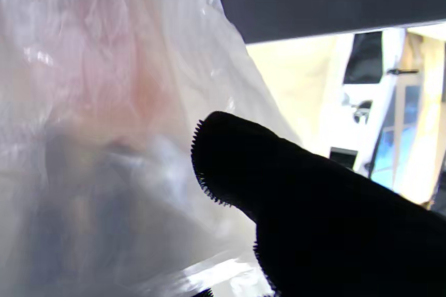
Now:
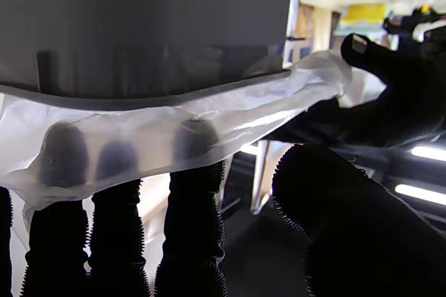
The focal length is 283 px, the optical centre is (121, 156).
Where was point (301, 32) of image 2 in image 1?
[405, 66]
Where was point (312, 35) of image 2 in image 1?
[420, 71]
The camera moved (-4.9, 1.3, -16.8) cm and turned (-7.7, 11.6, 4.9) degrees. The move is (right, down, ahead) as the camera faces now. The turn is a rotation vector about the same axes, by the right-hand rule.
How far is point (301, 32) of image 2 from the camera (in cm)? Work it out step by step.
Match in image 1: (405, 66)
Lens distortion: too large to triangulate
Depth by eye ~ 157.1 cm
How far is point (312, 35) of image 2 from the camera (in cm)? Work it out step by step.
Match in image 1: (420, 71)
Lens distortion: too large to triangulate
Depth by eye ~ 167.2 cm
